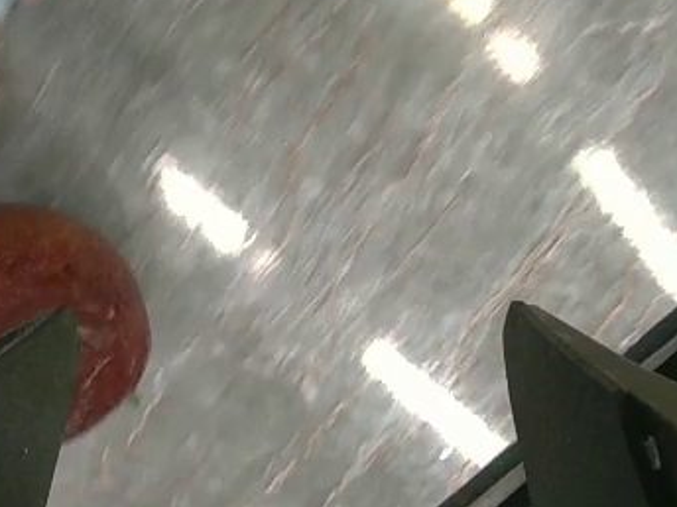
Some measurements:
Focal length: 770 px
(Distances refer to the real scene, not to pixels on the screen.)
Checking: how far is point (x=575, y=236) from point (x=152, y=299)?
Somewhere around 14.0 cm.
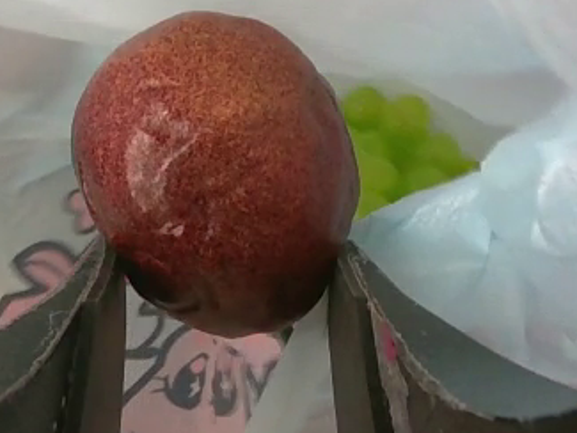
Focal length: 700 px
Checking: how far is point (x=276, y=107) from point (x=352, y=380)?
Somewhere around 4.8 cm.
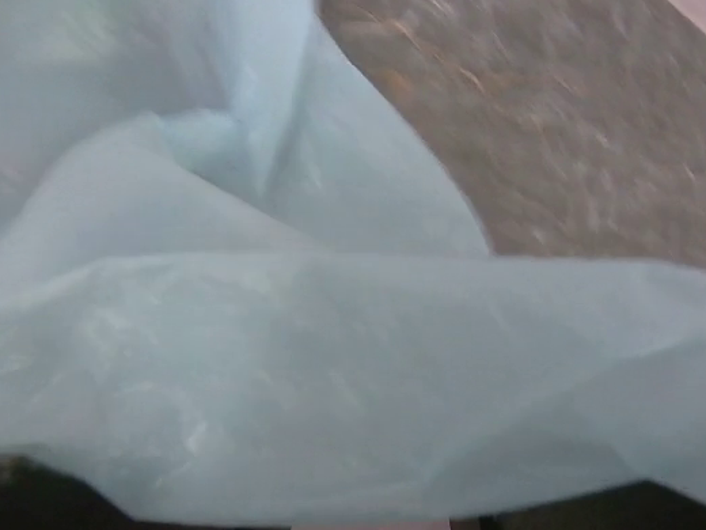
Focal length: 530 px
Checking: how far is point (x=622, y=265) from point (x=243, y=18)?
Somewhere around 20.3 cm.
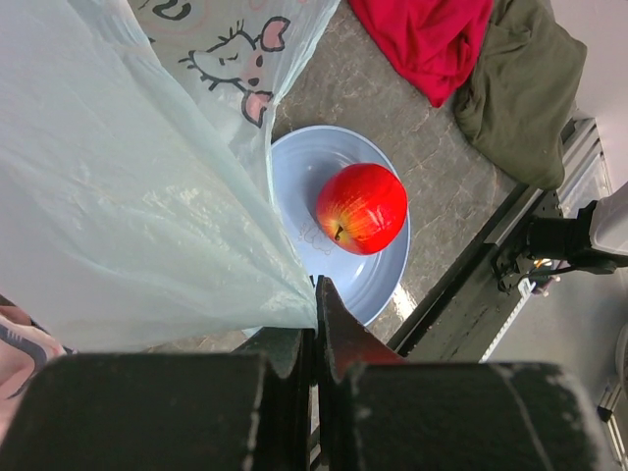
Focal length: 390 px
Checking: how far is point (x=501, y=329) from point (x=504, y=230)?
Somewhere around 14.8 cm.
